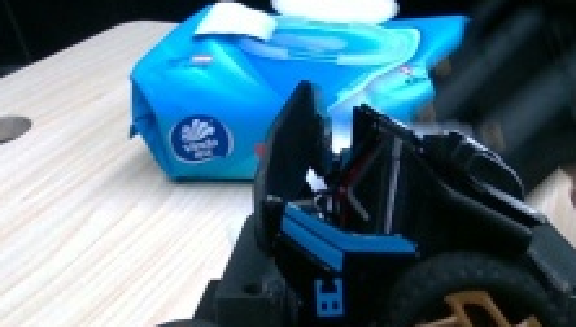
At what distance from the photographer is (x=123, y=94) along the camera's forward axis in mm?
466

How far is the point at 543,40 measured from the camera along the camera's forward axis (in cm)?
16.2

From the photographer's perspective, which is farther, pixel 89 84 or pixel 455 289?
pixel 89 84

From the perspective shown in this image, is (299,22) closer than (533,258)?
No

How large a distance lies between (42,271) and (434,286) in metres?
0.262

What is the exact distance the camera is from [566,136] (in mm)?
132

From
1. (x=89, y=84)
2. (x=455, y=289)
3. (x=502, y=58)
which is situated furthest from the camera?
(x=89, y=84)

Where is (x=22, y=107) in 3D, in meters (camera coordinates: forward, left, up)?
(0.464, 0.205, 0.042)

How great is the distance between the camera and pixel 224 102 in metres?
0.308

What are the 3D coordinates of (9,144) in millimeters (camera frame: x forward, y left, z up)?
(410, 190, 12)

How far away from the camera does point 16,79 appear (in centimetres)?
52.3

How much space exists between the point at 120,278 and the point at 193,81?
11.0 centimetres

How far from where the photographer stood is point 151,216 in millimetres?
316

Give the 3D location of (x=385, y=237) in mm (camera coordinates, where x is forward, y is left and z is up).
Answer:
(73, -13, -10)

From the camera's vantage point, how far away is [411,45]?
0.339 m

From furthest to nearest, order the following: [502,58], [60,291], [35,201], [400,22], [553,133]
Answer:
1. [400,22]
2. [35,201]
3. [60,291]
4. [502,58]
5. [553,133]

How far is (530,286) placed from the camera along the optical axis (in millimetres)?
67

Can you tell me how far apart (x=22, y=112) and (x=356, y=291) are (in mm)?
439

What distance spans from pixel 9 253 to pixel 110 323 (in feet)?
0.285

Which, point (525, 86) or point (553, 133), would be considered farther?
point (525, 86)

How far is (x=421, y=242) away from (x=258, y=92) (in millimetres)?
236

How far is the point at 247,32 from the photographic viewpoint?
0.331 metres

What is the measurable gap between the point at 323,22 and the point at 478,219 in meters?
0.294
